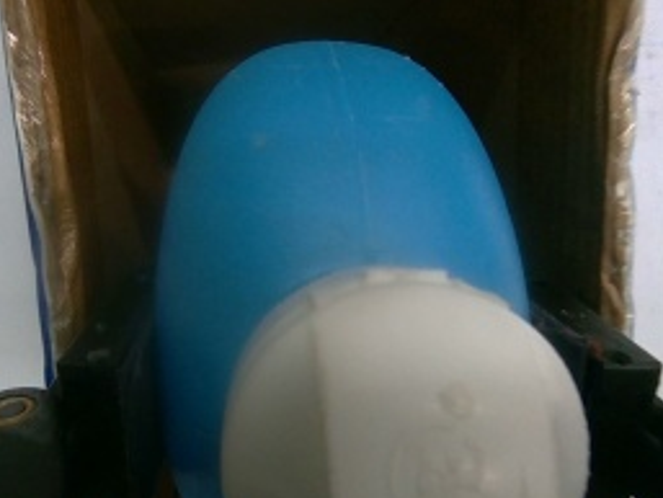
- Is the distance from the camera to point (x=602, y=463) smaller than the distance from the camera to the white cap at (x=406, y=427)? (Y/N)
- N.
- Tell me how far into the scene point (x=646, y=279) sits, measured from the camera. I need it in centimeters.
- 28.6 cm.
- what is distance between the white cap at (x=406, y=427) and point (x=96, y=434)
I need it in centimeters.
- 4.1 cm.
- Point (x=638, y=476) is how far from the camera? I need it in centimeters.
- 7.6 cm.
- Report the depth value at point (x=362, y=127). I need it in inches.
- 3.1 in.
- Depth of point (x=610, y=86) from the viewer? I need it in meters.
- 0.098 m.
